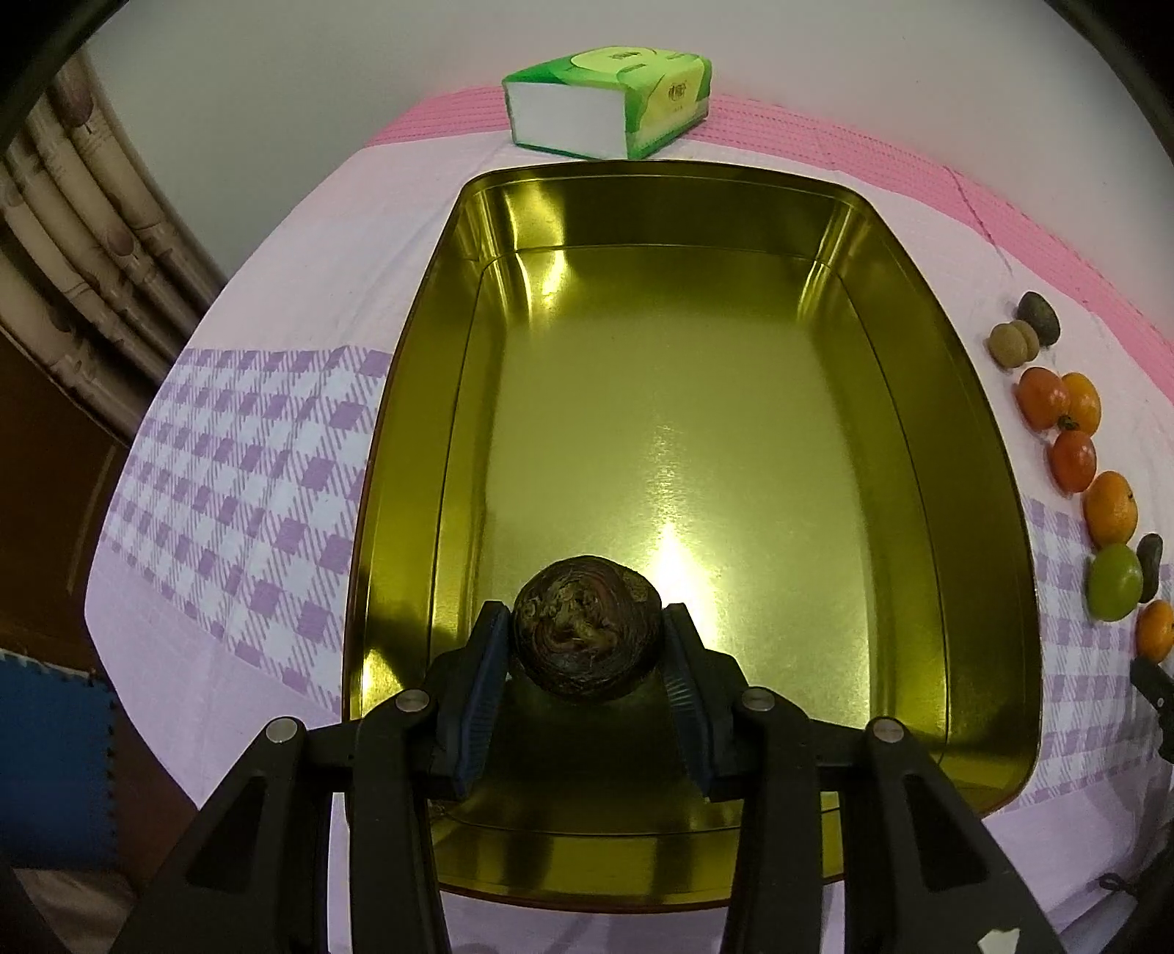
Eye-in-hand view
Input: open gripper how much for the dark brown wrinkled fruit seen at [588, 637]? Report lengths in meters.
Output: 0.037 m
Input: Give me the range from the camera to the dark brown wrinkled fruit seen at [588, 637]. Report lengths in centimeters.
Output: 10.3 cm
